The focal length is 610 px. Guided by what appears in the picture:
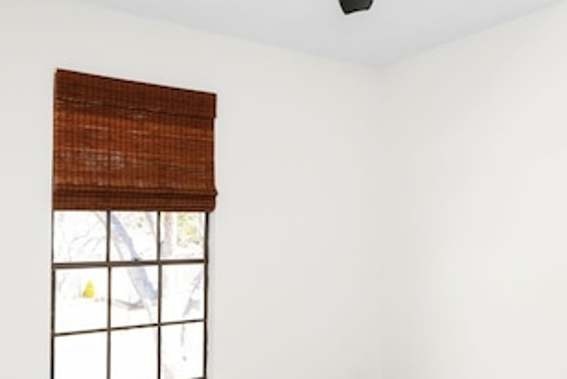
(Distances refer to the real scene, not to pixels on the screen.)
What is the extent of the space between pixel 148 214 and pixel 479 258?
2125 millimetres

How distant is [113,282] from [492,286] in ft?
7.65

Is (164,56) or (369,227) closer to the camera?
(164,56)

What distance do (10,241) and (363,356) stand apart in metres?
2.55

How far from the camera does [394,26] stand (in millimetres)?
3846

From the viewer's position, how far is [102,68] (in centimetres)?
374

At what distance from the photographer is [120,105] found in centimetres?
373

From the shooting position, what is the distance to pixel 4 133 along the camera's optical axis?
3.47 meters

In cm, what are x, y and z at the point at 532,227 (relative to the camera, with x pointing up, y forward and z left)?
(-22, 350, -150)

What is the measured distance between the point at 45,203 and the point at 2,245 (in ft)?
0.99

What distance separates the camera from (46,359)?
11.5ft

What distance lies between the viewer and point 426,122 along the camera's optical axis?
4.35 m

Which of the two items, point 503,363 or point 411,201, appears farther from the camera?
point 411,201

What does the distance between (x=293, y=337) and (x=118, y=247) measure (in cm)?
136

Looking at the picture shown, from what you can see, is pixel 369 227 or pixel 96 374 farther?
pixel 369 227

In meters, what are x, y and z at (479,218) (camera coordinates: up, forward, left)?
(-0.19, 3.88, -1.29)

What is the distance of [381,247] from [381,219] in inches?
8.5

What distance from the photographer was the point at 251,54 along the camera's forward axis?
4.26m

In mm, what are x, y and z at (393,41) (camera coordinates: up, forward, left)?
(996, 4149, -752)

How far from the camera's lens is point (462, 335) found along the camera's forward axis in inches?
155

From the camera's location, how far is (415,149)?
445 cm
